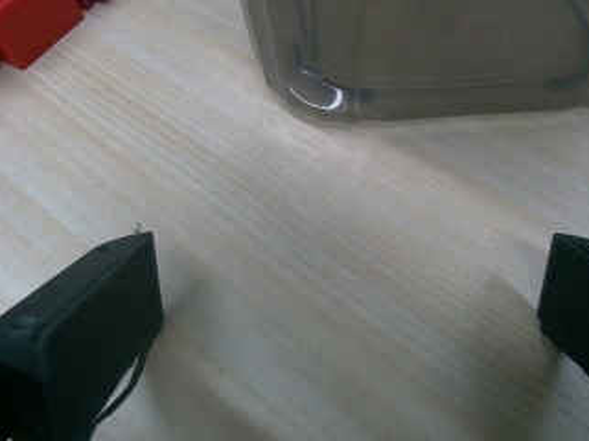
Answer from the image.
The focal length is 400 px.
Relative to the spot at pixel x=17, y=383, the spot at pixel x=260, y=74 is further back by eight centimetres.
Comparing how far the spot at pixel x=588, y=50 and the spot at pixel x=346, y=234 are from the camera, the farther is the spot at pixel x=588, y=50.
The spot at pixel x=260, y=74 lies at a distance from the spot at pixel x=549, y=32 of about ten centimetres.
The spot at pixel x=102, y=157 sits twelve centimetres from the camera.
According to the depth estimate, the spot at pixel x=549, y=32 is fourteen centimetres from the camera.
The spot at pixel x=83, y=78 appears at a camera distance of fourteen centimetres.
